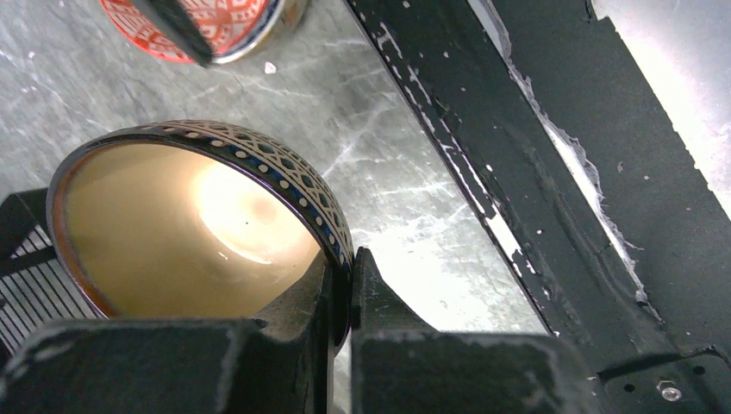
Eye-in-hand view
**Next: the surface at <436, 305> or the surface at <97, 299>, which is closer to the camera? Format: JSON**
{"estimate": "surface at <97, 299>"}

**Depth of the surface at <315, 202> from the viewer (inches)? No need to be exact. Format: JSON**
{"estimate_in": 5}

**Taking 10 inches as the threshold, is the surface at <178, 228> beyond it from the camera? Format: JSON**
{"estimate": false}

